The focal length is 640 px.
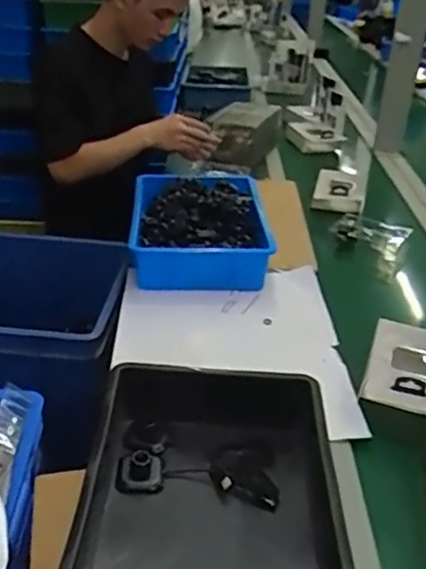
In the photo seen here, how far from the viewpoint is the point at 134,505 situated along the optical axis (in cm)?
77.6

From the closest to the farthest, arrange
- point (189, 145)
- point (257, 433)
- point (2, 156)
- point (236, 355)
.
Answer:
point (257, 433), point (236, 355), point (189, 145), point (2, 156)

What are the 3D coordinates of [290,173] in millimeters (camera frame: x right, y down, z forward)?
(232, -334, 1967)

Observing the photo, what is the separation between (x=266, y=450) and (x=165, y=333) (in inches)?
16.50

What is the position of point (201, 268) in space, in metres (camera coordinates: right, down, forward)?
(-0.024, -0.032, 1.269)

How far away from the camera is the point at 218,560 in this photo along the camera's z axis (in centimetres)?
73.0

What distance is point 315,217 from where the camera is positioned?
1707mm

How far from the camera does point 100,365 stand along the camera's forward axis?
1151mm

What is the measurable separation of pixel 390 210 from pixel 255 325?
38.39 inches

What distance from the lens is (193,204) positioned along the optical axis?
1.357 meters

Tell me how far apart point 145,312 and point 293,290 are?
28.5cm

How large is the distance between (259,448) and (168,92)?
5.144ft

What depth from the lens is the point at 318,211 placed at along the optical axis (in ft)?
5.554

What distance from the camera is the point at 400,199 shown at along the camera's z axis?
1881 millimetres

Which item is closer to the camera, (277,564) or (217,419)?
(277,564)

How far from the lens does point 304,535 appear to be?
73.6 centimetres

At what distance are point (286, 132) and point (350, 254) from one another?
2.772ft

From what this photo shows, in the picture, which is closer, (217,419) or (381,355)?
(217,419)

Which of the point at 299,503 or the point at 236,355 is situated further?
the point at 236,355

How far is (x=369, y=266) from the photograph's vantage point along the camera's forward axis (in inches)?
58.37

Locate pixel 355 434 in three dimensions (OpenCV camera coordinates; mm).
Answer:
(194, 204, 881)

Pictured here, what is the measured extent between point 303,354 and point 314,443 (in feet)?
0.922

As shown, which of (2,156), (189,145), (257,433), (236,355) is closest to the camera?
(257,433)
